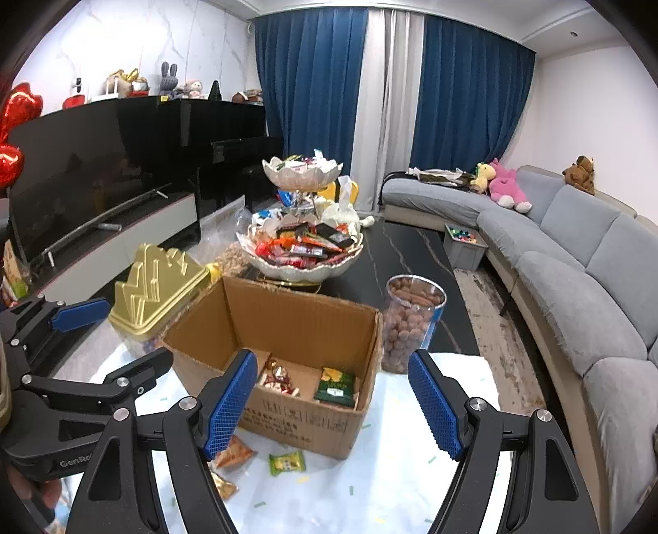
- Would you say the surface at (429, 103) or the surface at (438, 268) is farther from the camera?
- the surface at (429, 103)
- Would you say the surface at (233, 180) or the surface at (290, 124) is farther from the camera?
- the surface at (290, 124)
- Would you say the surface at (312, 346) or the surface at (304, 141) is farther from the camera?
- the surface at (304, 141)
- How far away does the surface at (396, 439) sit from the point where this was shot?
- 1.0 feet
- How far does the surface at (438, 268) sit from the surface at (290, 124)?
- 7.7 feet
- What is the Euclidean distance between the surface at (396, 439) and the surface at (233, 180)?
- 6.9 feet
